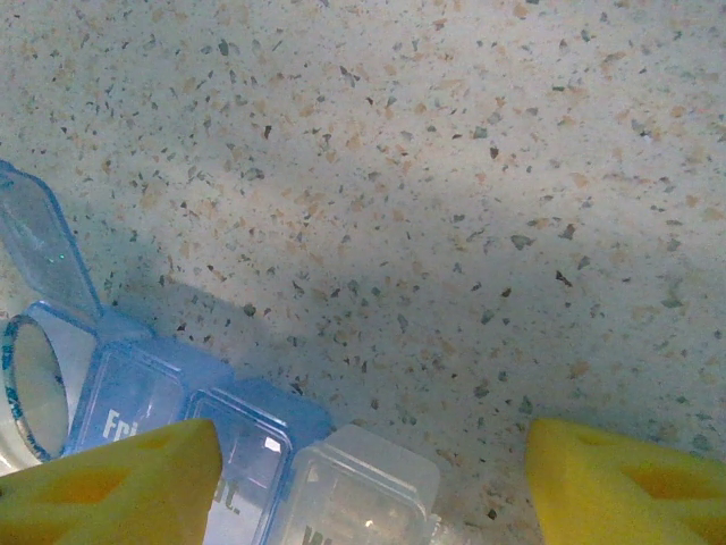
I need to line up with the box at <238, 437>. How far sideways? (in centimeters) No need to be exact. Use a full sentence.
Lining my fingers up with the box at <238, 437> takes a sideways move of 3 centimeters left.
